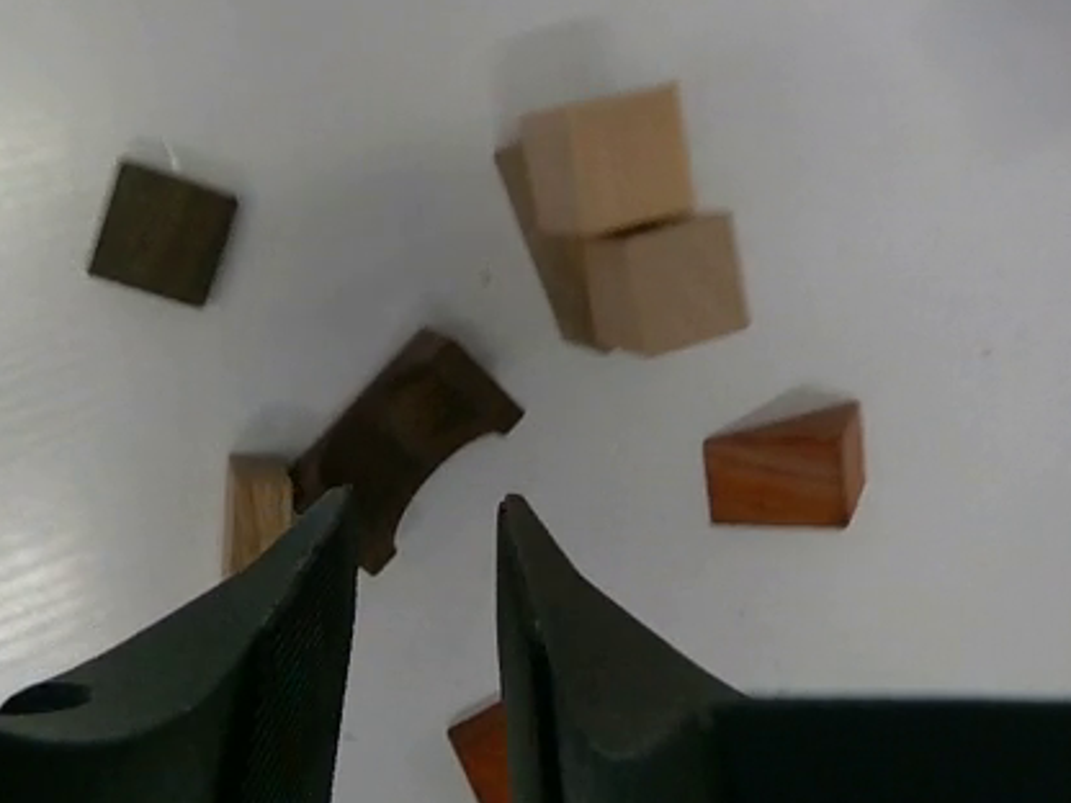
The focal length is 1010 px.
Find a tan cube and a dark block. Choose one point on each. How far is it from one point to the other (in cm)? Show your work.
Tan cube: pixel (606, 155), depth ≈ 23.2 cm
Dark block: pixel (166, 227), depth ≈ 24.8 cm
Offset in the image plane ≈ 10.7 cm
Depth offset = 24.8 - 23.2 = 1.6 cm
Distance = √(offset in the image plane² + depth offset²) = √(10.7² + 1.6²) = 10.8 cm
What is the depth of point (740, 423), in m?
0.324
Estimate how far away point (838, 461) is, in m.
0.302
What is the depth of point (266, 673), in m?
0.085
